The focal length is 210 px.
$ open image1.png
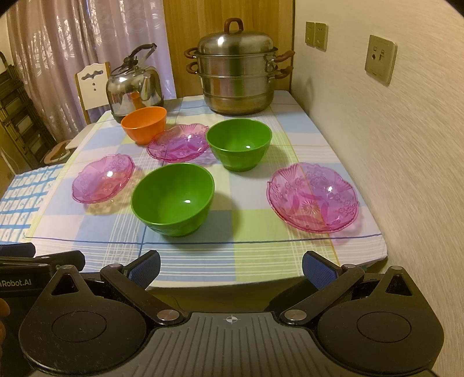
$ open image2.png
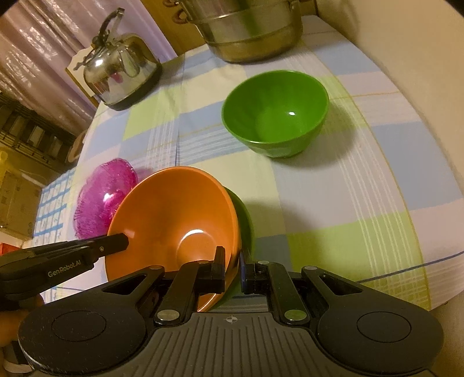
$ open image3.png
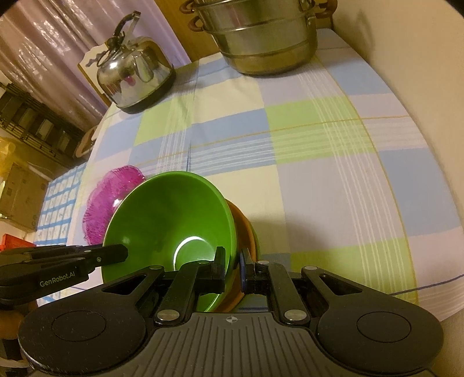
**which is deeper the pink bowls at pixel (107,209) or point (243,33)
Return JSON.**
{"value": "pink bowls at pixel (107,209)"}

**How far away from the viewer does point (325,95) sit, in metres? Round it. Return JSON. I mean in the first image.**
{"value_m": 0.55}

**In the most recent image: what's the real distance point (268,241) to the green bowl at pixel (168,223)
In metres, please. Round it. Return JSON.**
{"value_m": 0.15}

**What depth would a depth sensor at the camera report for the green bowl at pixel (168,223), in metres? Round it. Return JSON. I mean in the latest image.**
{"value_m": 0.21}

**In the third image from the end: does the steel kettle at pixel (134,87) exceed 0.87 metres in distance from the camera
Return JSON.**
{"value": false}

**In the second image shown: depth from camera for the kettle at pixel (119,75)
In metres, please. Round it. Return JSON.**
{"value_m": 0.47}

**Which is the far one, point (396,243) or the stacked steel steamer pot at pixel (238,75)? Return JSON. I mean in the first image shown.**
{"value": "stacked steel steamer pot at pixel (238,75)"}

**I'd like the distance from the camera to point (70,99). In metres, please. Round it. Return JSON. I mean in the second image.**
{"value_m": 1.40}

